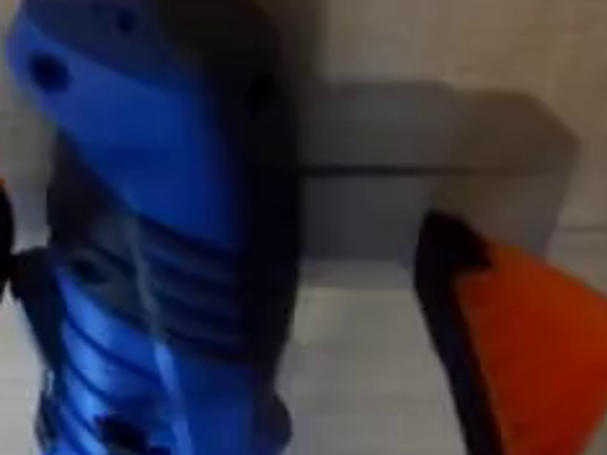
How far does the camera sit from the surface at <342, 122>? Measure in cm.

That's 19.3cm.

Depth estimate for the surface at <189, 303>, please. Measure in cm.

About 18.8cm.

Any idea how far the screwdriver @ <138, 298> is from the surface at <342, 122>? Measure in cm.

Straight line: 5.4cm.

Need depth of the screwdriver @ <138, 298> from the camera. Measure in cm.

Close to 18.3cm.

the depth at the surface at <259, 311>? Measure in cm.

Maybe 20.0cm.

